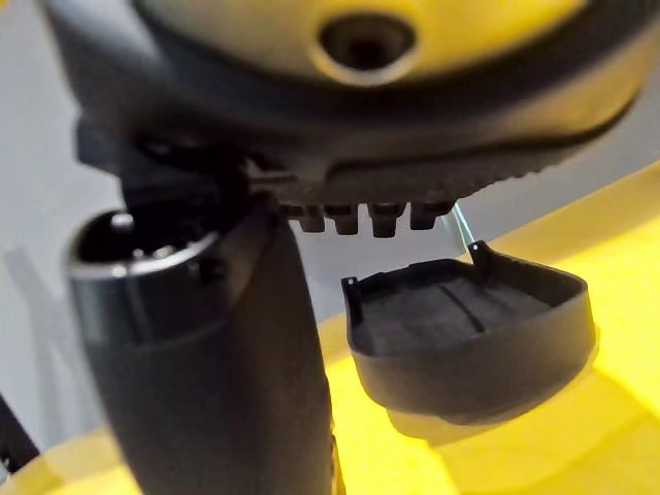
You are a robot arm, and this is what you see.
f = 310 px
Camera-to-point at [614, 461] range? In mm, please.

104 mm

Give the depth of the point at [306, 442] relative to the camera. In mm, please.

70 mm

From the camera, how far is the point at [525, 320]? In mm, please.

136 mm

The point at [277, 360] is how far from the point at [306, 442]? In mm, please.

24 mm

